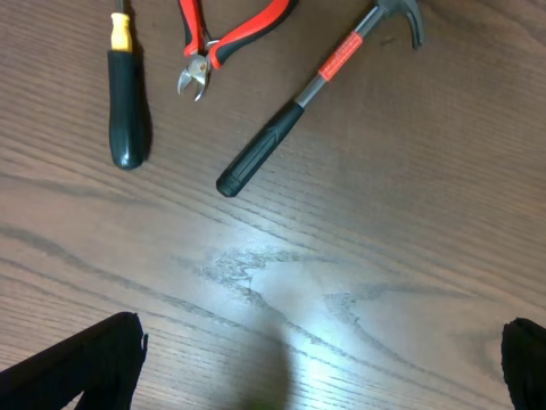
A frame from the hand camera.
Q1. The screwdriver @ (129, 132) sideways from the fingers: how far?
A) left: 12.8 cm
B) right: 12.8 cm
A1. A

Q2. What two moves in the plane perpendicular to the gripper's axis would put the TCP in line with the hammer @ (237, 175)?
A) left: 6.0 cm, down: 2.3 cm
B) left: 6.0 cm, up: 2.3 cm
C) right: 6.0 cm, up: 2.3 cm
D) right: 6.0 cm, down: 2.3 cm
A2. A

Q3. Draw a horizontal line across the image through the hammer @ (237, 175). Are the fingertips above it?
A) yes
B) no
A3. B

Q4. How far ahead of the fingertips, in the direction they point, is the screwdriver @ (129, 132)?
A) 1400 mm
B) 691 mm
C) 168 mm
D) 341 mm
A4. C

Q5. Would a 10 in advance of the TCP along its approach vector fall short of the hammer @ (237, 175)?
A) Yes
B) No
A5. B

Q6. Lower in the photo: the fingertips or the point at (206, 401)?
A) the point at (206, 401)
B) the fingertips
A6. A

